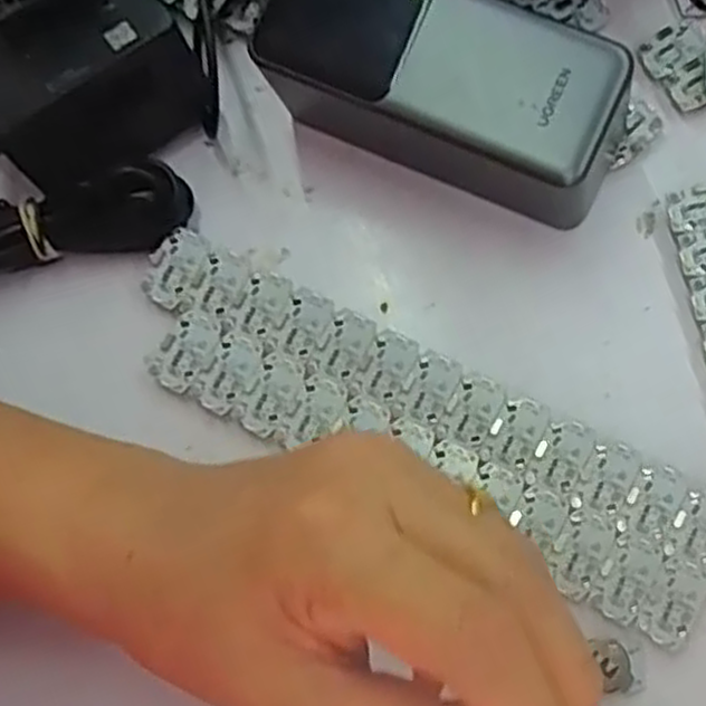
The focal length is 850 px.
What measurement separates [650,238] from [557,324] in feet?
0.17

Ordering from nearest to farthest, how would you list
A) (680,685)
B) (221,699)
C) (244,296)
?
1. (221,699)
2. (680,685)
3. (244,296)

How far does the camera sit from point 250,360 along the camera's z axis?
327 mm

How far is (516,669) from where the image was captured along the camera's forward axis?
0.17 m

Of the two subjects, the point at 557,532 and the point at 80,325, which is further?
the point at 80,325

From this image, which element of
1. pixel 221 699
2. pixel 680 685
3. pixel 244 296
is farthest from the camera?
pixel 244 296

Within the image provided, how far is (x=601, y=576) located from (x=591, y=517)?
21 millimetres

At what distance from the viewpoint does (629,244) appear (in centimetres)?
32.3

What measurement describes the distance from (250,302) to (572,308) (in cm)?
12.1

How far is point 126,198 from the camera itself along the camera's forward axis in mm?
351

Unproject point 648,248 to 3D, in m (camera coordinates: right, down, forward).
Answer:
(0.115, -0.040, 0.320)

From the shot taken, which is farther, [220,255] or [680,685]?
[220,255]

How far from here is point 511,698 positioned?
17.0 centimetres

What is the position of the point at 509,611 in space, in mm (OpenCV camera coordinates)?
(34, 55, 174)

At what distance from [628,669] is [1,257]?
0.28 m

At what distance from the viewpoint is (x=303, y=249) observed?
0.35m

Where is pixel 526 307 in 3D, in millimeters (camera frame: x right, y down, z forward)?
(67, -17, 323)

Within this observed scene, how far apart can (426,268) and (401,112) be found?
0.193ft

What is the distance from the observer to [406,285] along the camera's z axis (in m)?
0.33

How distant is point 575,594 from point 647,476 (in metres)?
0.05

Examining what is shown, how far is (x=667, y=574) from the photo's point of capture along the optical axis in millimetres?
273

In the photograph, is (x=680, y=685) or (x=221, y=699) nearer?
(x=221, y=699)

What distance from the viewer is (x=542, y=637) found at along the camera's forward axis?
17.9 cm
